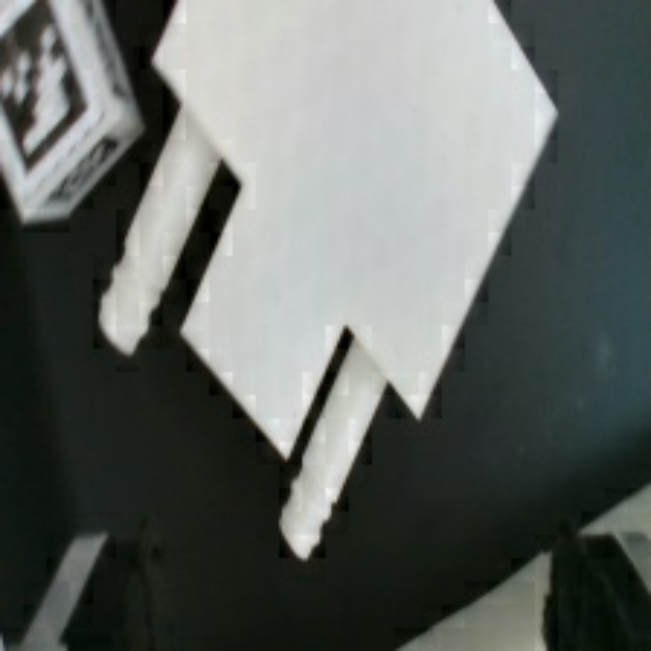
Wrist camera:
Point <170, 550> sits 17.1cm from the camera.
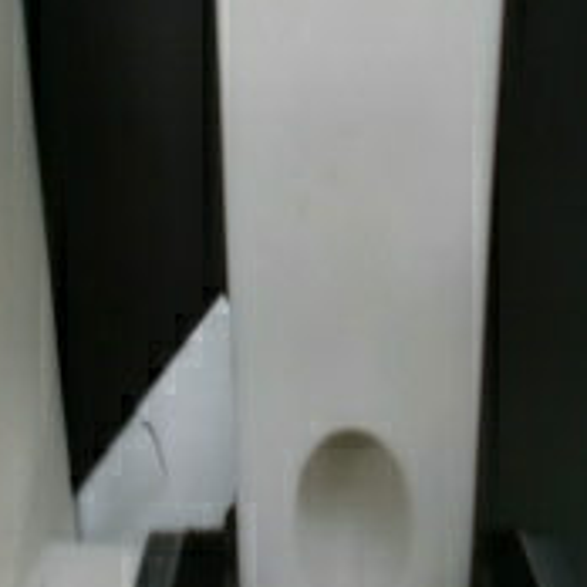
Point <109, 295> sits 10.7cm from the camera.
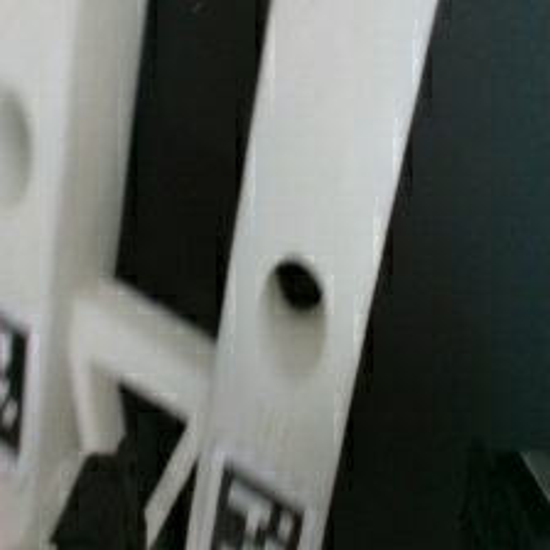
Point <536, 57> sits 9.9cm from the camera.
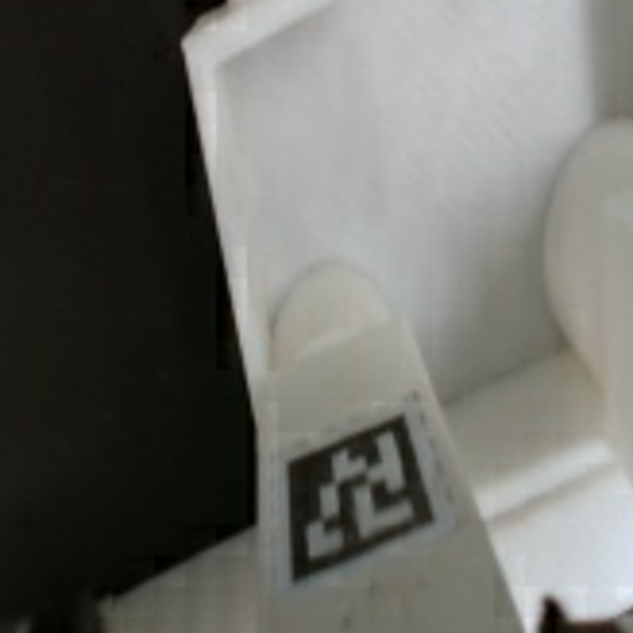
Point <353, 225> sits 14.3cm from the camera.
